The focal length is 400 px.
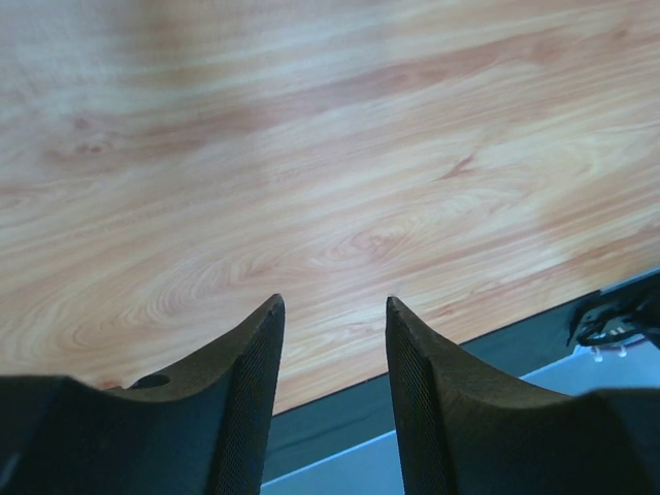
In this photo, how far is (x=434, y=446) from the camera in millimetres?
75

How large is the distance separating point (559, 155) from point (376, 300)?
15.9 cm

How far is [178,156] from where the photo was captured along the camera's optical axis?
182 millimetres

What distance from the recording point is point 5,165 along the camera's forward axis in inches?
6.32

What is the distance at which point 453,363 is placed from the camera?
0.087 metres

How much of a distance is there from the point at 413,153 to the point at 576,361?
439 millimetres

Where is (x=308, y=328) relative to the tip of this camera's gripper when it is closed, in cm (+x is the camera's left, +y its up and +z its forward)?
(1.9, -3.6, 14.4)

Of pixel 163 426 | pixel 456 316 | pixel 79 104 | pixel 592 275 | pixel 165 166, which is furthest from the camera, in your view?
pixel 592 275

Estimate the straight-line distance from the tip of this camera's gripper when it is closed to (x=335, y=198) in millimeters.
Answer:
92

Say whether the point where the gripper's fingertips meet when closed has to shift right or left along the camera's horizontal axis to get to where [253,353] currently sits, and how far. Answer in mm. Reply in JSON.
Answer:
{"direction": "left", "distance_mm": 18}

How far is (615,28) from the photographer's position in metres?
0.216

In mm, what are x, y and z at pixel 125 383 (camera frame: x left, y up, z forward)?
(141, -88, 265)

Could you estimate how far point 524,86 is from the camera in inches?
8.67

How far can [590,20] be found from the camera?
0.208 m

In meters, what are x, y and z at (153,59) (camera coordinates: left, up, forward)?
(0.071, 0.074, 0.154)

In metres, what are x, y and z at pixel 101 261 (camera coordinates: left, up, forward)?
(0.119, -0.006, 0.202)

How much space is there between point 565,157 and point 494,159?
61 mm

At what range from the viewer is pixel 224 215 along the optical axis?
209mm

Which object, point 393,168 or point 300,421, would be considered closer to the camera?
point 393,168

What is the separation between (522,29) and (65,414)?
0.775 feet

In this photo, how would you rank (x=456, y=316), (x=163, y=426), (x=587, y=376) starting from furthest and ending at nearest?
(x=587, y=376), (x=456, y=316), (x=163, y=426)

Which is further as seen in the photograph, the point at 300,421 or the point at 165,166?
the point at 300,421

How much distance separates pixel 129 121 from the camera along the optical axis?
0.165m

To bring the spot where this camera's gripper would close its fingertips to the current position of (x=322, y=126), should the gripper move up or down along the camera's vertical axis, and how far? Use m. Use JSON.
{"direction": "up", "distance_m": 0.081}

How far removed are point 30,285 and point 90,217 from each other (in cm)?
5.1

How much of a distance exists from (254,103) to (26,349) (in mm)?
187
